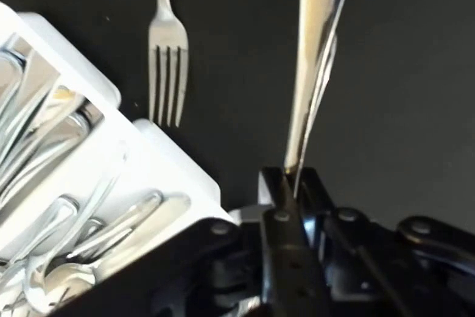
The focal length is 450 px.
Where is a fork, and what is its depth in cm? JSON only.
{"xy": [167, 30], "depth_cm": 26.7}
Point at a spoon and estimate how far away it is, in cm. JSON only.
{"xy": [55, 217], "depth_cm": 34.8}
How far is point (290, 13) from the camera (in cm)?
24.9
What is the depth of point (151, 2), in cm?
26.1
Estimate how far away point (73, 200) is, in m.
0.34
